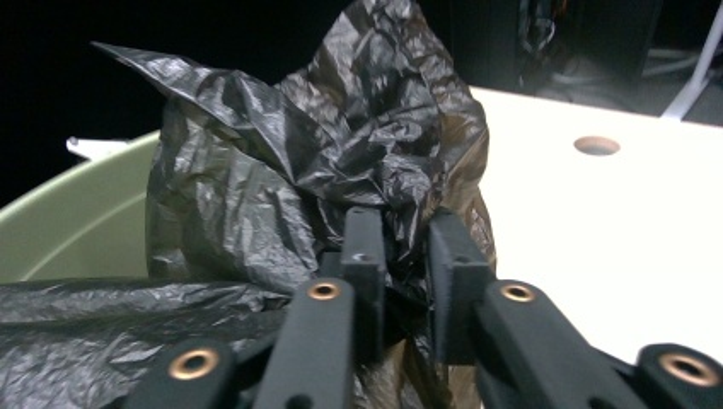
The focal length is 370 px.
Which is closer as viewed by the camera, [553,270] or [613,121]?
[553,270]

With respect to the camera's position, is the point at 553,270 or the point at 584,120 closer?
the point at 553,270

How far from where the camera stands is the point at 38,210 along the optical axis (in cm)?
22.2

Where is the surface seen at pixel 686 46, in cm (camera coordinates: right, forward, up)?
(154.9, 175.5, 75.0)

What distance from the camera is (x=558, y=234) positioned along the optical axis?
0.35 metres

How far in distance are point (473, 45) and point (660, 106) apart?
81.4cm

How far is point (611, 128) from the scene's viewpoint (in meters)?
0.45

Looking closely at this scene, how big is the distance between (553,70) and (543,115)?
164.4cm

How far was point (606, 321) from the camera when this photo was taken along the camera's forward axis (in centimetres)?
28.3

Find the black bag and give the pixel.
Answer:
[341, 161]

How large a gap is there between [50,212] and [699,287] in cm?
46.3

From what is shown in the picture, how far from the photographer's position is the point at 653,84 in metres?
1.66

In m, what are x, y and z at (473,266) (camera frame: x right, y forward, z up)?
(0.022, 0.073, -0.012)

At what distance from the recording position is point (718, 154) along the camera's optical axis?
383mm

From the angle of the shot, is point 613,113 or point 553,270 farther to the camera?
point 613,113

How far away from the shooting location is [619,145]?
0.43 meters

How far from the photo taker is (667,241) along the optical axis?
0.32m

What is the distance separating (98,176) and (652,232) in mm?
447
